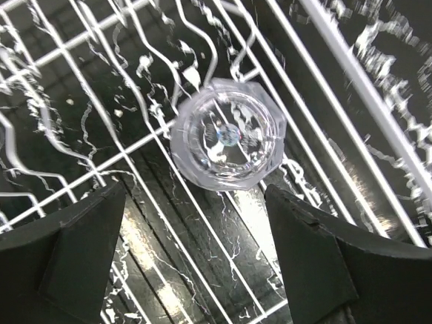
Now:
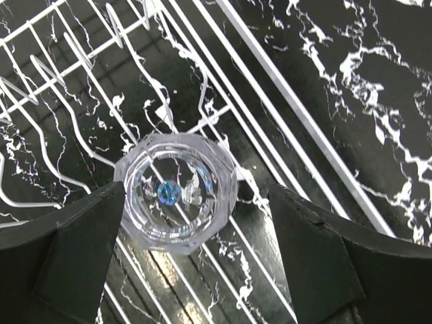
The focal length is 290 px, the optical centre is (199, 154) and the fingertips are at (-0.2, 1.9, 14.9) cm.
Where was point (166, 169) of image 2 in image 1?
[228, 113]
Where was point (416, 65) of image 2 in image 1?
[426, 40]
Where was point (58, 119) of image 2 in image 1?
[82, 77]
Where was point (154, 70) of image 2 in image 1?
[181, 33]
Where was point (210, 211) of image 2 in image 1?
[267, 152]
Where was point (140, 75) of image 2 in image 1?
[168, 37]
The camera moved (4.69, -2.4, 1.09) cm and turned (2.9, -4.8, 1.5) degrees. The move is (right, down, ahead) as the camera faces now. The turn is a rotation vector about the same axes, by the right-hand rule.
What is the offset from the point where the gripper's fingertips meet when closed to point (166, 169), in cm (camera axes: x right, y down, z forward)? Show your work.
In image 1: (228, 113)
Lens distortion: small
Without the rotation = (228, 113) rotated by (-2.9, 4.8, -1.5) degrees = (252, 126)
Disparity in x = 252 - 166 = 86 px
Pixels from centre = 252 - 199 = 53 px
Depth = (focal length * move right - pixels from centre * move ahead) / disparity = (290 * 4.69 - 53 * 1.09) / 86 = (1360.1 - 57.77) / 86 = 1302.33 / 86 = 15.1 cm
Right of the camera = (x - centre x) * depth / focal length = (166 - 199) * 15.1 / 290 = -1.7 cm
Down from the camera = (y - centre y) * depth / focal length = (169 - 154) * 15.1 / 290 = 0.8 cm
Offset = (right, down, depth) - fingertips = (-1.7, 0.8, 15.1) - (-0.2, 1.9, 14.9) = (-1.5, -1.1, 0.2) cm
Is that point where the fingertips would close? maybe
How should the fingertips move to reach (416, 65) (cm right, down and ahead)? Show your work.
In image 1: (426, 40)
Lens distortion: small
Without the rotation = (426, 40) rotated by (-2.9, 4.8, -1.5) degrees = (460, 43)
Disparity in x = 460 - 416 = 44 px
Pixels from centre = 460 - 199 = 261 px
Depth = (focal length * move right - pixels from centre * move ahead) / disparity = (290 * 4.69 - 261 * 1.09) / 44 = (1360.1 - 284.49) / 44 = 1075.61 / 44 = 24.4 cm
Right of the camera ≈ 18.5 cm
Down from the camera ≈ -7.6 cm
Offset = (right, down, depth) - fingertips = (18.5, -7.6, 24.4) - (-0.2, 1.9, 14.9) = (18.7, -9.5, 9.5) cm
Is that point where the fingertips would close? no
